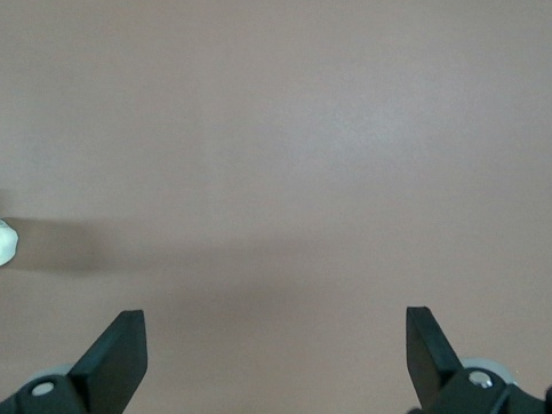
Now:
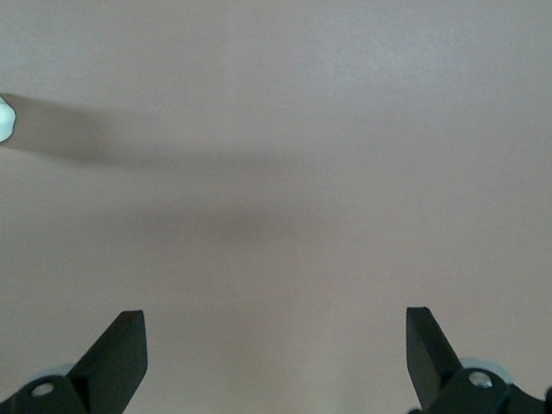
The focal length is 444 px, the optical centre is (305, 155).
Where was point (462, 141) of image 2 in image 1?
[432, 203]
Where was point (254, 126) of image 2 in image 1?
[238, 216]
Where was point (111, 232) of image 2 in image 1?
hidden
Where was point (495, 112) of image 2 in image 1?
[457, 172]
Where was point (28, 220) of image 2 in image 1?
[32, 336]
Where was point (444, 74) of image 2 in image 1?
[404, 145]
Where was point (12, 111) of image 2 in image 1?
[14, 233]
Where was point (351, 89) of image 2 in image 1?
[322, 170]
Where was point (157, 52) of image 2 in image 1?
[143, 161]
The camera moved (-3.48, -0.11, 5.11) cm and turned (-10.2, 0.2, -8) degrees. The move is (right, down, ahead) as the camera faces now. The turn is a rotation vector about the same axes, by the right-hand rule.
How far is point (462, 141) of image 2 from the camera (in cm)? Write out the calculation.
In image 1: (432, 203)
Lens distortion: small
Corrected for the turn = (432, 203) rotated by (10.2, -0.2, 8) degrees = (427, 141)
Disparity in x = 427 − 462 = -35 px
Pixels from centre = 427 − 305 = 122 px
Depth = (focal length × move right − pixels from centre × move ahead) / disparity = (444 × (-3.48) − 122 × 5.11) / (-35) = (-1545.12 − 623.42) / (-35) = -2168.54 / (-35) = 62.0 cm
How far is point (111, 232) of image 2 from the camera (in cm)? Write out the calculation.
In image 1: hidden, so can't triangulate
Depth ≈ 63.5 cm
